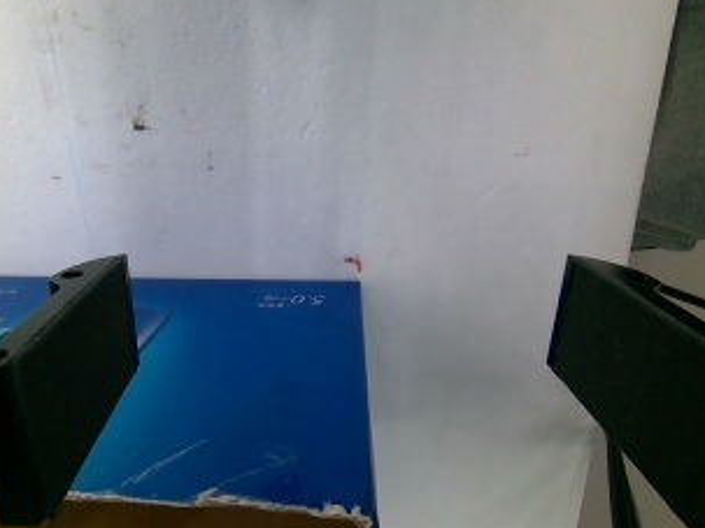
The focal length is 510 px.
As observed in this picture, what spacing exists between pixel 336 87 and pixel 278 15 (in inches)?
1.70

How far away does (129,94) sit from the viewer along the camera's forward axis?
248mm

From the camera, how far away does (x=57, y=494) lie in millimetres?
70

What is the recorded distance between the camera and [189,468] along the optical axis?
0.140 metres

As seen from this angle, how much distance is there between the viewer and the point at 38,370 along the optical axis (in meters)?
0.066

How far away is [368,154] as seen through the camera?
0.261 metres

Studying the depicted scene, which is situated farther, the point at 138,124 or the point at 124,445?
the point at 138,124

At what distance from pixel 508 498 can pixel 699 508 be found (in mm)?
290

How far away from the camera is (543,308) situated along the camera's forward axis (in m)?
0.291

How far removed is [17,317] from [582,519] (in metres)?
0.381

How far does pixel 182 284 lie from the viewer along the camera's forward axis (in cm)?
27.1

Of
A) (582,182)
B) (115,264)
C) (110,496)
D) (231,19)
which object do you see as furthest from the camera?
(582,182)

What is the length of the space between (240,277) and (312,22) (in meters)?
0.137

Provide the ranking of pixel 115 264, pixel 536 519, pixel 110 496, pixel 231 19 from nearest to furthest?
1. pixel 115 264
2. pixel 110 496
3. pixel 231 19
4. pixel 536 519

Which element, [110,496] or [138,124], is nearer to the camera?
[110,496]

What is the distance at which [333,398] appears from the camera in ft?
0.579

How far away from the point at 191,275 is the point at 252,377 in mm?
114

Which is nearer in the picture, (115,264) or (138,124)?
(115,264)

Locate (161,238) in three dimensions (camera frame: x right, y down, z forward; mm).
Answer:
(-107, -14, 273)

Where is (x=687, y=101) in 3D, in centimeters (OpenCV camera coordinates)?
(21.7, -10.6, 35.5)

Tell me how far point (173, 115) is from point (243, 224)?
0.067 m

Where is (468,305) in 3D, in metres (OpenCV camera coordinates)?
(0.064, 0.023, 0.290)

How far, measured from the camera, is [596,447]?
329mm
